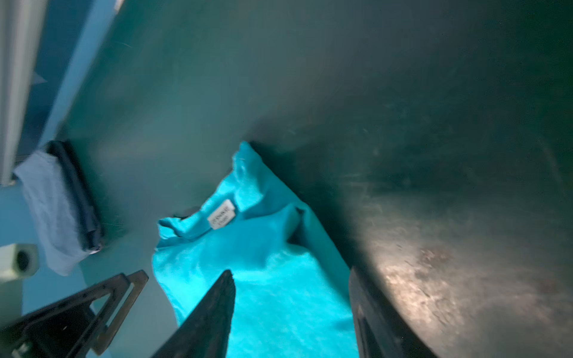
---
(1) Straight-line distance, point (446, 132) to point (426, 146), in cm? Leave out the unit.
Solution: 1.0
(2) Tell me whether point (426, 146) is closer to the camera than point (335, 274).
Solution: Yep.
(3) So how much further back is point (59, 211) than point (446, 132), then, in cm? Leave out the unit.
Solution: 26.7
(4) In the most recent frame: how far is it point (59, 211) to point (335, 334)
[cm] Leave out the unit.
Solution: 49.9
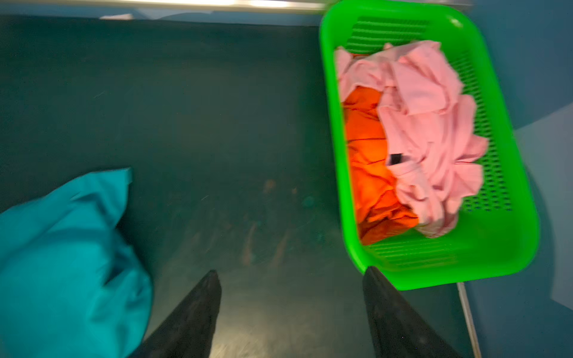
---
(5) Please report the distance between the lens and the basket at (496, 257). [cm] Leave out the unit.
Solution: 26.7
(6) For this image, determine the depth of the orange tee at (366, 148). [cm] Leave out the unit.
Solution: 31.1
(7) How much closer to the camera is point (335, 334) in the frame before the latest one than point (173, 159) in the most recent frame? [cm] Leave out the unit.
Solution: 18.5
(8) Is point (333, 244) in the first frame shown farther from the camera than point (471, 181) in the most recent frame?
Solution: Nope.
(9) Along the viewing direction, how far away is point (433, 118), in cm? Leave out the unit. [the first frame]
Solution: 9.5
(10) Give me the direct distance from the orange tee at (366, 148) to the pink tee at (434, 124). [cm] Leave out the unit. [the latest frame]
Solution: 10.8
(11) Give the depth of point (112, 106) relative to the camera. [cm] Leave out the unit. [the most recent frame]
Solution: 31.4
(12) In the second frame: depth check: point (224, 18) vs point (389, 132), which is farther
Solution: point (224, 18)
